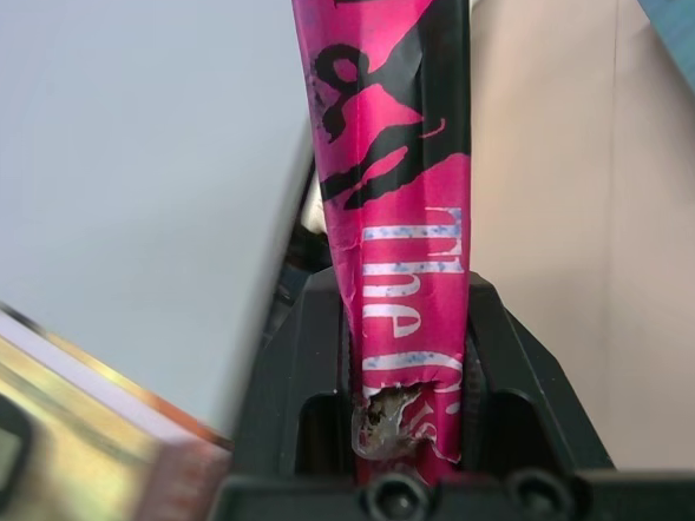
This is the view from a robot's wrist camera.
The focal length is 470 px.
<question>If I'm looking through this camera, how far away is the spot at pixel column 346, row 317 in centimeters?</question>
<answer>6.9</answer>
<question>What's farther from the viewpoint: the spot at pixel column 469, row 437 or the spot at pixel column 96, row 472?</question>
<answer>spot at pixel column 96, row 472</answer>
<question>What is the direct line distance between the spot at pixel column 346, row 317 and the spot at pixel column 368, row 4 in centimeters?</question>
<answer>4.3</answer>
<question>Farther one, the spot at pixel column 590, row 105 or the spot at pixel column 398, row 171?</question>
<answer>spot at pixel column 590, row 105</answer>
<question>Depth estimate for the spot at pixel column 483, row 304, please. Give it in centimeters.</question>
<answer>7.2</answer>
<question>Depth to the spot at pixel column 368, row 4, please. Give it in centimeters.</question>
<answer>5.9</answer>
